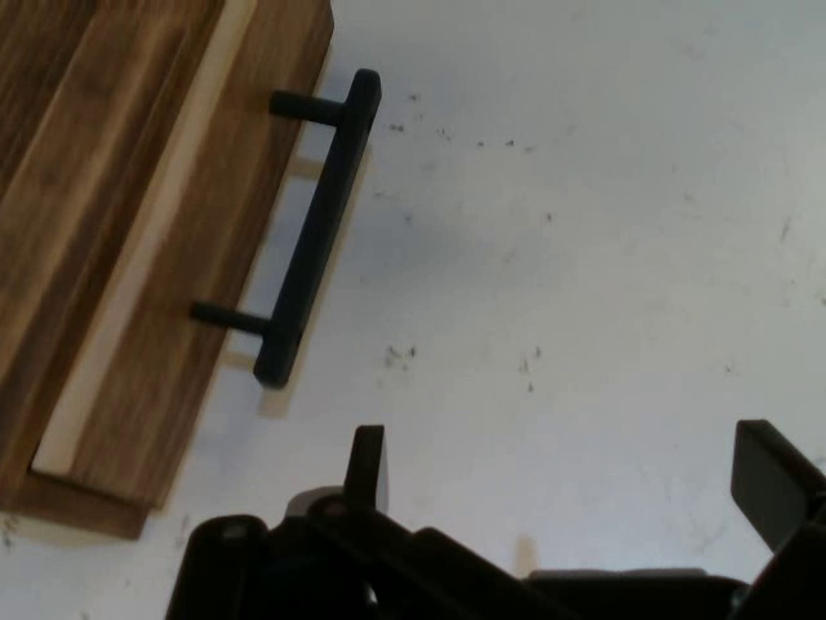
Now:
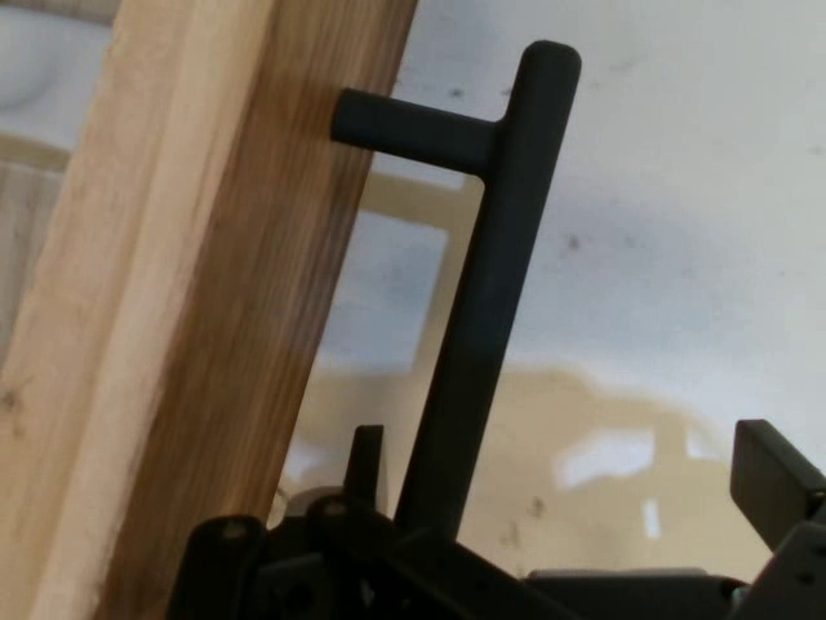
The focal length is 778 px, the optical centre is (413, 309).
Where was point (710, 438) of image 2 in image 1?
[626, 304]
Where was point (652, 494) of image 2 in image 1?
[596, 333]
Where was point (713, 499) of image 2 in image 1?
[629, 334]
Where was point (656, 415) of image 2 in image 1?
[596, 294]
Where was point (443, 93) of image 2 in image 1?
[475, 138]
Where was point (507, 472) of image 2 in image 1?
[517, 325]
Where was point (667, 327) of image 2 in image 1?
[601, 250]
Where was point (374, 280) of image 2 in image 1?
[440, 232]
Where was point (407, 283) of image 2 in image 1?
[458, 233]
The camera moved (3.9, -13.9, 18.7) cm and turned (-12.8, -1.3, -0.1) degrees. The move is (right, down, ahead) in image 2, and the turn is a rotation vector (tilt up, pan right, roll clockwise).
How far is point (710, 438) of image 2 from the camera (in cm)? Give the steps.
Same point in image 1: (626, 304)
Lens distortion: small
With the camera's turn undone = (626, 304) rotated by (12.8, 1.3, 0.1) degrees = (651, 127)
Shift in y = 127 - 438 = -311 px
Pixels from centre = 127 - 309 = -182 px
Depth = (focal length * move down - pixels from centre * move ahead) / shift = (778 * (-13.9) - (-182) * 18.7) / (-311) = (-10814.2 - (-3403.4)) / (-311) = -7410.8 / (-311) = 23.8 cm
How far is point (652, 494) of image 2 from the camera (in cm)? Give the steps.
Same point in image 1: (596, 333)
Lens distortion: small
With the camera's turn undone = (596, 333) rotated by (12.8, 1.3, 0.1) degrees = (618, 157)
Shift in y = 157 - 494 = -337 px
Pixels from centre = 157 - 309 = -152 px
Depth = (focal length * move down - pixels from centre * move ahead) / shift = (778 * (-13.9) - (-152) * 18.7) / (-337) = (-10814.2 - (-2842.4)) / (-337) = -7971.8 / (-337) = 23.7 cm
